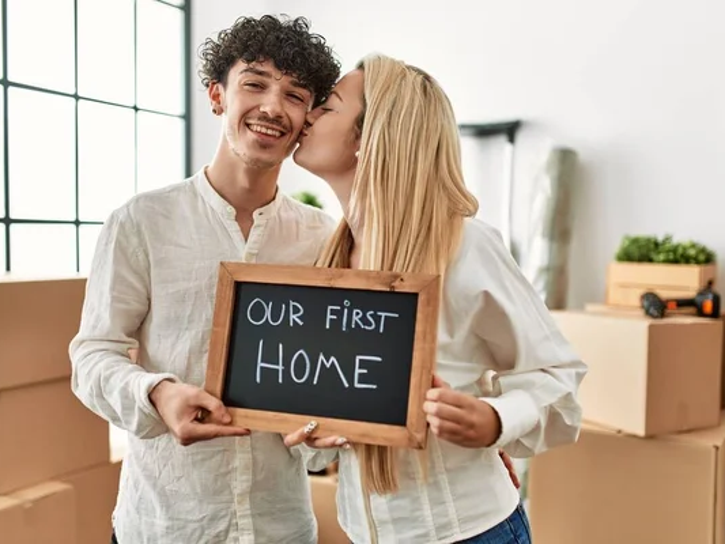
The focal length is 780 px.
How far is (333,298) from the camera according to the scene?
1027 millimetres

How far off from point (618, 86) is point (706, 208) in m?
0.55

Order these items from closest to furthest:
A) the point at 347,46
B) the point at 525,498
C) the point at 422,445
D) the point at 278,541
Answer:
1. the point at 422,445
2. the point at 278,541
3. the point at 525,498
4. the point at 347,46

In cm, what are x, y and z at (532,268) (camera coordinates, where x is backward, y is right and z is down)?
(-286, 63, -1)

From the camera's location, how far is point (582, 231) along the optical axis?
2900mm

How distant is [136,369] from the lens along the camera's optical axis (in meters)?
1.14

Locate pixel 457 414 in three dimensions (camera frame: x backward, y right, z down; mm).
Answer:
(-915, 112, 168)

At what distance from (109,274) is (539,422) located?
0.68m

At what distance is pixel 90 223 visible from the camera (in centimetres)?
329

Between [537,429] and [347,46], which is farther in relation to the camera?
[347,46]

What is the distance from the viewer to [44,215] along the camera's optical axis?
10.1ft

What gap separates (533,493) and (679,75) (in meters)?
1.52

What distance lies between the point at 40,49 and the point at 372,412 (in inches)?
103

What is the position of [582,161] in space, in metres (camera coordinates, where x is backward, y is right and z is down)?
(-2.89, 0.82, -0.41)

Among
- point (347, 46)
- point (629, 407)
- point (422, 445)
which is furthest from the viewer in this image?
point (347, 46)

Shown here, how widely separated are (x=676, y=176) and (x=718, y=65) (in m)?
0.39

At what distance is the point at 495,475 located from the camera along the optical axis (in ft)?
3.59

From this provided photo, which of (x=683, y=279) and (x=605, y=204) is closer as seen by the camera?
(x=683, y=279)

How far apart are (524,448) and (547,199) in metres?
1.91

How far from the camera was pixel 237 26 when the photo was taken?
129 cm

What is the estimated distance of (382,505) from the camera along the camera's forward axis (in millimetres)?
1040

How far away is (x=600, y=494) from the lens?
208 centimetres
